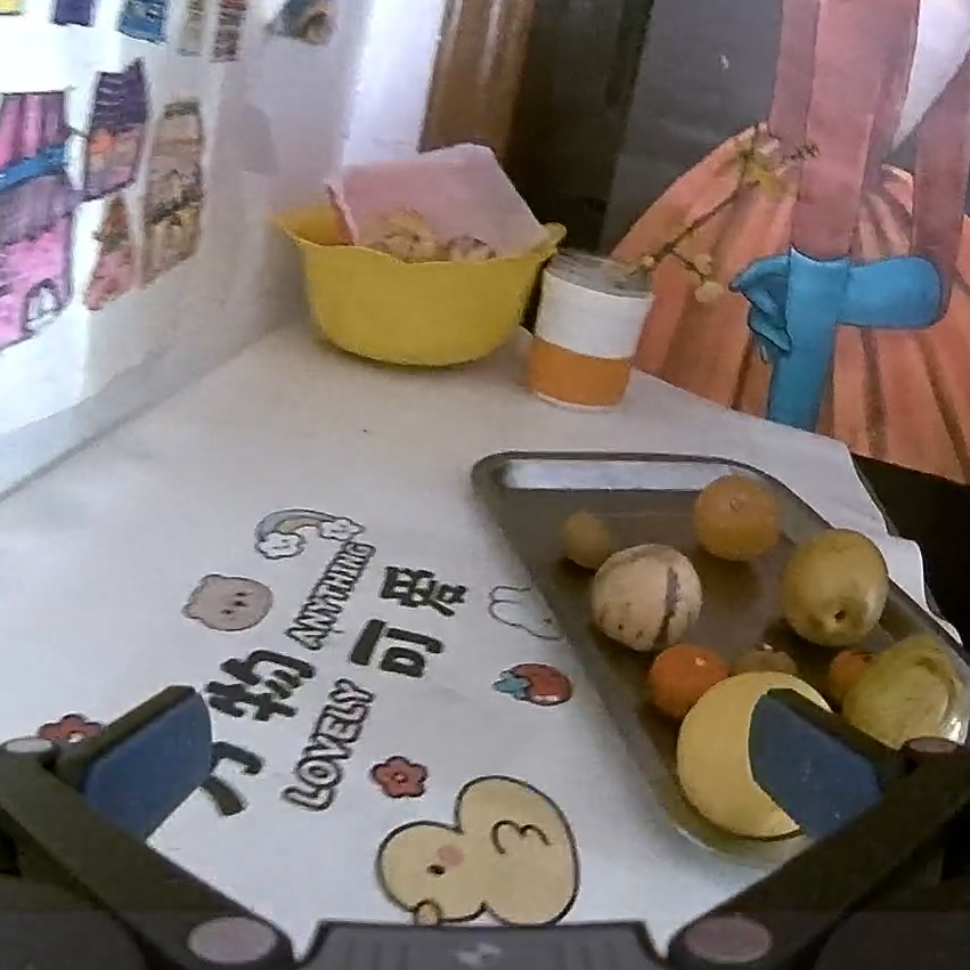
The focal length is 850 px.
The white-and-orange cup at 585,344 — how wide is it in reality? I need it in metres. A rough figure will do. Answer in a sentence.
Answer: The span of the white-and-orange cup at 585,344 from edge to edge is 0.08 metres.
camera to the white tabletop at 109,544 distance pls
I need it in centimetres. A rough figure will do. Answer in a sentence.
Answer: The distance between the lens and the white tabletop at 109,544 is 35 centimetres.
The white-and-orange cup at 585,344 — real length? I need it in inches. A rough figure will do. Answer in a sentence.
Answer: Physically, the white-and-orange cup at 585,344 is about 4 inches in length.
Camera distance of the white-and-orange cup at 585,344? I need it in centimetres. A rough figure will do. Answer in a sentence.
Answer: From the lens, the white-and-orange cup at 585,344 is about 59 centimetres away.
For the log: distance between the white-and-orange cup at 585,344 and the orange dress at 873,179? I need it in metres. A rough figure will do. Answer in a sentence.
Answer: distance from the white-and-orange cup at 585,344 to the orange dress at 873,179 is roughly 0.49 metres
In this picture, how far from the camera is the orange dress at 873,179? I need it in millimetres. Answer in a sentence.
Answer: The estimated depth of the orange dress at 873,179 from the camera is 823 millimetres.
